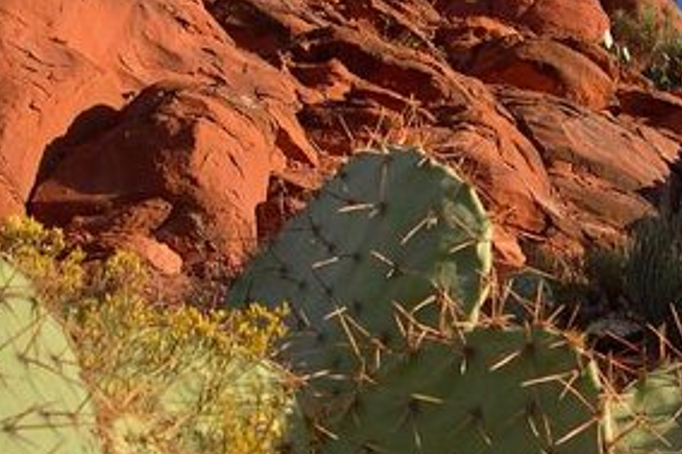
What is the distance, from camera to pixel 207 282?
9782 millimetres

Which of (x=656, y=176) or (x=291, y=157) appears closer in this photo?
(x=291, y=157)

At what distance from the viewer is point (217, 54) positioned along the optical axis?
45.9ft

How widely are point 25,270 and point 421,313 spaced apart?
1309mm

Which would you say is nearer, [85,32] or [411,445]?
[411,445]

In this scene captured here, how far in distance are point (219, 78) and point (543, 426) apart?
31.5ft

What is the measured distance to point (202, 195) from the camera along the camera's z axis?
37.0 feet

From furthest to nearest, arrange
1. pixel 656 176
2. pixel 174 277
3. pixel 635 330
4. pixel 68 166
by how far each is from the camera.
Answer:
pixel 656 176, pixel 68 166, pixel 174 277, pixel 635 330

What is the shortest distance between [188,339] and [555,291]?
5604 mm

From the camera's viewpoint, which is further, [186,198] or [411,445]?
[186,198]

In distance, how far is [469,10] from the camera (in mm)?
28527

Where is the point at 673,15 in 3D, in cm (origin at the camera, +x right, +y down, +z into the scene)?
(612, -389, 2907)

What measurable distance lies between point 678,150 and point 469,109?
3050 millimetres

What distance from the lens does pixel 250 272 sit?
5.55 meters

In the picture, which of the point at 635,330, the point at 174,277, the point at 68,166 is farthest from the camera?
the point at 68,166

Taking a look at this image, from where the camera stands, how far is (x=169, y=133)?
11669mm

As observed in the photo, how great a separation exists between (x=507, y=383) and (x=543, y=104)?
11.9 meters

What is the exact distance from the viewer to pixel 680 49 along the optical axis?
2422 cm

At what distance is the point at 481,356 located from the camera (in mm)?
4349

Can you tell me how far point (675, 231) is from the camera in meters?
9.48

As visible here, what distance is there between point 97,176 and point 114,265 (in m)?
7.31

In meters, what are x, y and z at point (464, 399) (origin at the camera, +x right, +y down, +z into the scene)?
(0.34, 0.47, 4.36)

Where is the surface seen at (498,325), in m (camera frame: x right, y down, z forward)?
(0.43, 0.27, 4.41)
